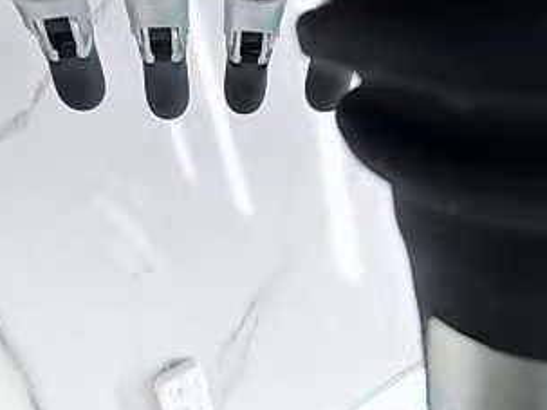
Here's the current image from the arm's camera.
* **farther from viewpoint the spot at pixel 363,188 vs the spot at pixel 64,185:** the spot at pixel 363,188
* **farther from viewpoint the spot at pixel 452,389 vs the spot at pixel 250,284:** the spot at pixel 250,284
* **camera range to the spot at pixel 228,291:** 74.7 cm
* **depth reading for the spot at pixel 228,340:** 78.2 cm
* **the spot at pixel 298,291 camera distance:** 81.4 cm
